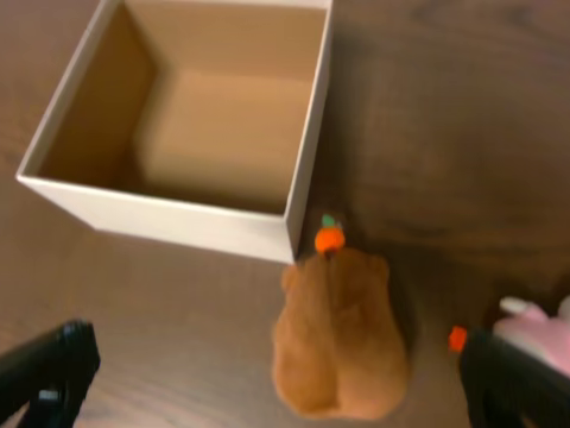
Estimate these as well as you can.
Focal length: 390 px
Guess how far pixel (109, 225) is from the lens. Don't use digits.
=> Thirty-two centimetres.
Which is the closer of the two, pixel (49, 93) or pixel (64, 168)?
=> Pixel (64, 168).
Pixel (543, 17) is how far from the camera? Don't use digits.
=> Thirty-eight centimetres.
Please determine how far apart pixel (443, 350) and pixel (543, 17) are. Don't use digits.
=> Thirty-three centimetres.
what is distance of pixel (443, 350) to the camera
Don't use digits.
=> Twenty-nine centimetres.
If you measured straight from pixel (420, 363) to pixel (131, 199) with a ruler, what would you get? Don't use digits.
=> Twenty-three centimetres.
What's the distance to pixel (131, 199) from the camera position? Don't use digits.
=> Twenty-three centimetres.
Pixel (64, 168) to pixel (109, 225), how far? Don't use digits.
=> Six centimetres.
